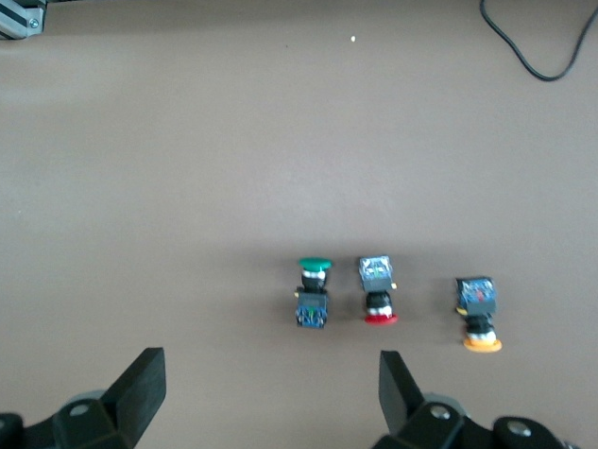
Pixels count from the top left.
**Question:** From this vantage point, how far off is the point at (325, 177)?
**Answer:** 44.5 centimeters

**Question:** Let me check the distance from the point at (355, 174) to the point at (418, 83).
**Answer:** 12.9 centimeters

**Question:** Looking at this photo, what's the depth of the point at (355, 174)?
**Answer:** 44.1 centimeters

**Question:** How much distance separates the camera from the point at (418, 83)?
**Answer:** 43.1 centimeters

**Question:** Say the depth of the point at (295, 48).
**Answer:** 44.4 centimeters

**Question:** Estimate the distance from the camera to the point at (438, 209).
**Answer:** 43.2 centimeters

